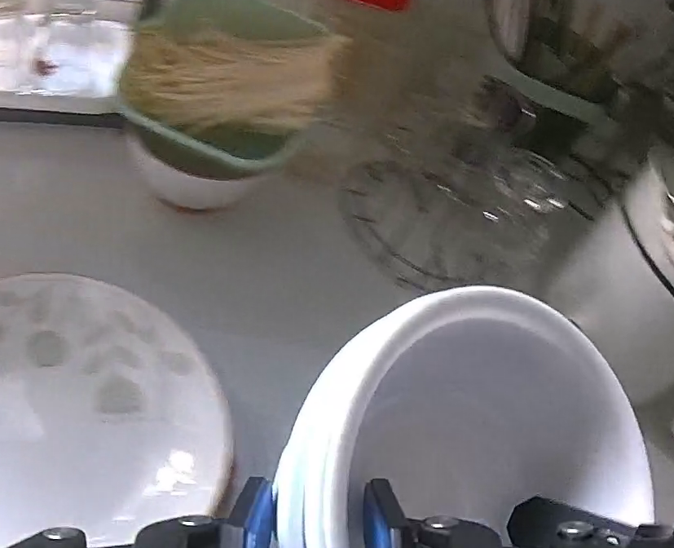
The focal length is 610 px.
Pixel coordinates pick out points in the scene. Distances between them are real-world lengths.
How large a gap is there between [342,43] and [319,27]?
3.0cm

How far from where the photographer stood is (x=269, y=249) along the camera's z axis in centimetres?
47.8

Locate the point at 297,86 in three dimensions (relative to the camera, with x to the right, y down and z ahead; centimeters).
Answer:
(-2.5, -12.3, 38.6)

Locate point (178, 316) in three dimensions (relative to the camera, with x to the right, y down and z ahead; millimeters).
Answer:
(-108, 28, 406)

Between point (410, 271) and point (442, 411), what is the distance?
33.7 cm

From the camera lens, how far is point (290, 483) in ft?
0.399

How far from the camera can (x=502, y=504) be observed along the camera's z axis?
0.629 feet

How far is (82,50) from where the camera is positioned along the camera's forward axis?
0.496m

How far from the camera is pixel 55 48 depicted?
48.3cm

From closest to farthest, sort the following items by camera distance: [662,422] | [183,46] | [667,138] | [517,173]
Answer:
[183,46] < [517,173] < [662,422] < [667,138]

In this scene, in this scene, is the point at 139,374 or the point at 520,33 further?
the point at 520,33

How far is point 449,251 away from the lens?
558 millimetres

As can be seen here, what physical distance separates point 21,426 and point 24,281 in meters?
0.082

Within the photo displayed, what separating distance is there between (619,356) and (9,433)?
47.3 cm

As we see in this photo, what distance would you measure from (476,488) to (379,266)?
332 mm

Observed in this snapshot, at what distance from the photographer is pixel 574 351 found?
174 millimetres

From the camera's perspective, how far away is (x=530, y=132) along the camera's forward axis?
0.641 metres

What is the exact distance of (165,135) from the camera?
15.58 inches

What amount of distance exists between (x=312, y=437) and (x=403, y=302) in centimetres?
37.9

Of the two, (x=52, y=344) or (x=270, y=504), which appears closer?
(x=270, y=504)

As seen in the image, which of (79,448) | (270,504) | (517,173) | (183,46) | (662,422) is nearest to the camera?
(270,504)

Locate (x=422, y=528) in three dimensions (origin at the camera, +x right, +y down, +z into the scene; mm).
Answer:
(16, 47, 106)

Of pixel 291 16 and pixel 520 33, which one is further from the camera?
pixel 520 33
